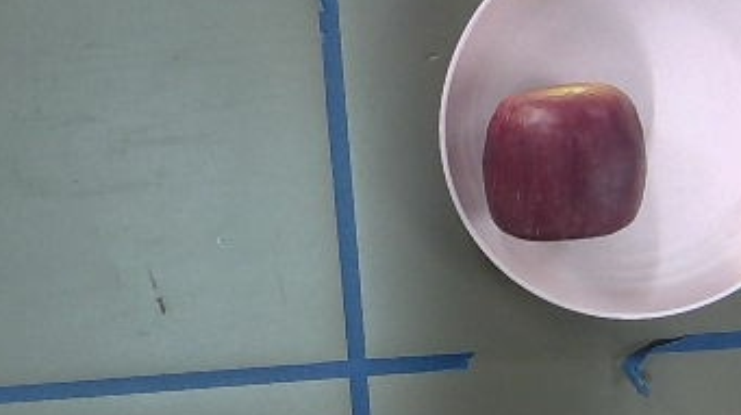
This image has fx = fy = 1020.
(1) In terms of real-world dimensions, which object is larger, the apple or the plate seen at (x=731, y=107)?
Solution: the plate
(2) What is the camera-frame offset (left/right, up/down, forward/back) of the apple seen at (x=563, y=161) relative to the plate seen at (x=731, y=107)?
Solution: left by 9.5 centimeters, down by 3.2 centimeters, back by 6.5 centimeters
